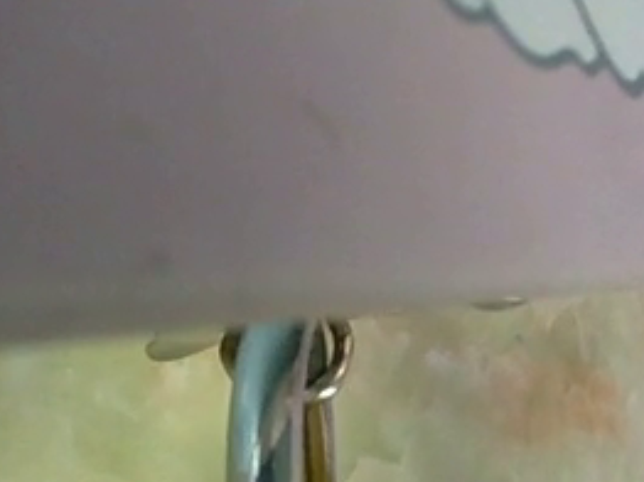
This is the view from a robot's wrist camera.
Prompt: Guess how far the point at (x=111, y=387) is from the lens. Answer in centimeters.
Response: 13 cm.

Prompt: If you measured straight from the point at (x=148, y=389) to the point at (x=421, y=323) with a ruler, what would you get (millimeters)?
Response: 99 mm.

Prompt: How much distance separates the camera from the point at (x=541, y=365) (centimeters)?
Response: 30 cm.

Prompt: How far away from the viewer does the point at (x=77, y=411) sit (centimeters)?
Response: 13 cm.

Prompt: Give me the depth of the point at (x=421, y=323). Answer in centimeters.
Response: 23 cm.

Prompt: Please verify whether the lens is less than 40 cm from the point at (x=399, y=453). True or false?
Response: True.

